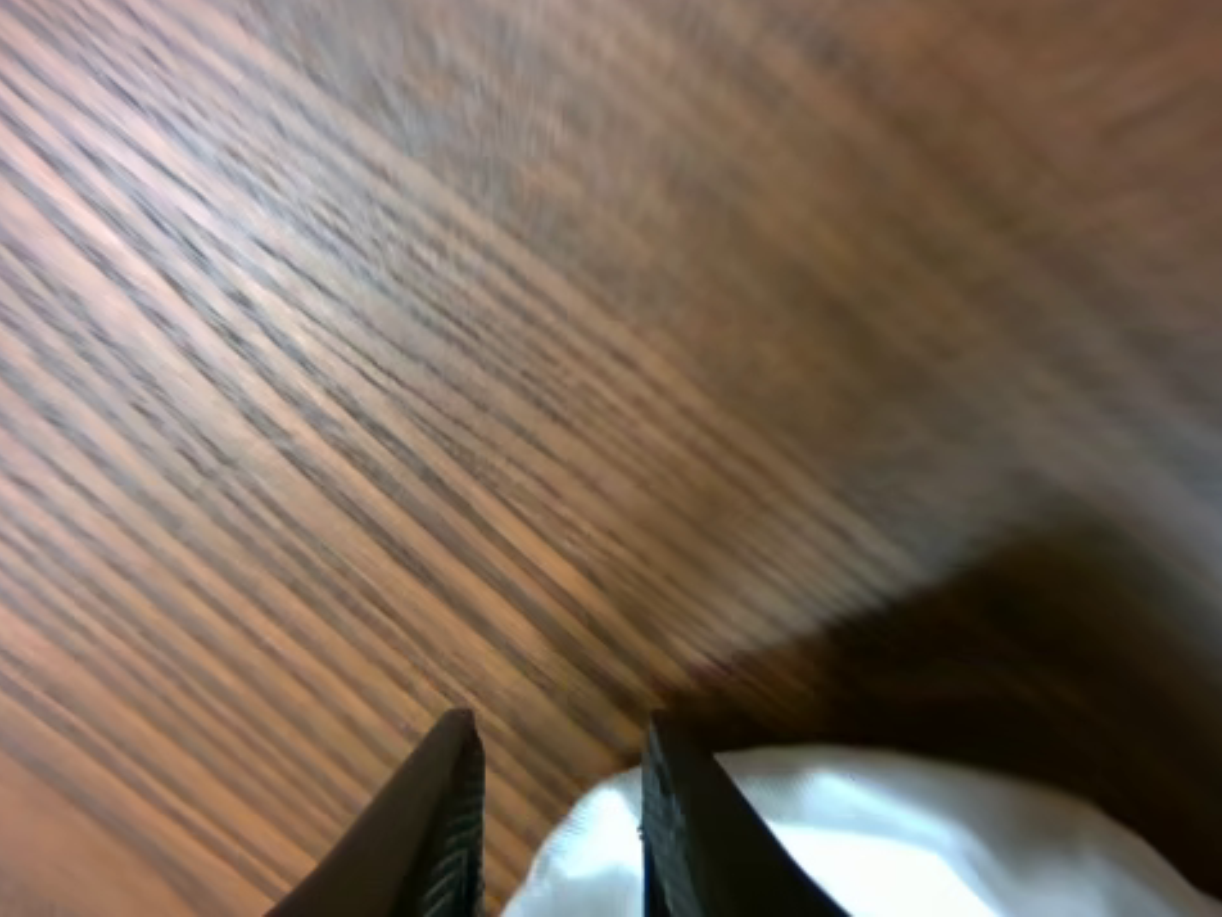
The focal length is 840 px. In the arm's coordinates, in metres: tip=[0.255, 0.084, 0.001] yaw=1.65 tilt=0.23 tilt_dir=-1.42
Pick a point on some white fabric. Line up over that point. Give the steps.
White fabric: at (922, 838)
Going straight down, the gripper lands at: (582, 683)
Error right in the image ≈ 0.042 m
Error up in the image ≈ -0.006 m
Image right, in the arm's axes = (cos(yaw), sin(yaw)) = (cos(1.65), sin(1.65)) = (-0.079, 0.997)
Image up, in the arm's axes = (-sin(yaw), cos(yaw)) = (-0.997, -0.079)
Move = error right × image right + error up × image up = 0.042 × (-0.079, 0.997) + (-0.006) × (-0.997, -0.079) = (0.003, 0.042) m
Goal = tip + move = (0.255, 0.084) + (0.003, 0.042) = (0.258, 0.126) m
Distance to move = √(0.003² + 0.042²) = 0.042 m
Lined up already (within 0.02 m)? 0.042 ≥ 0.02, so no
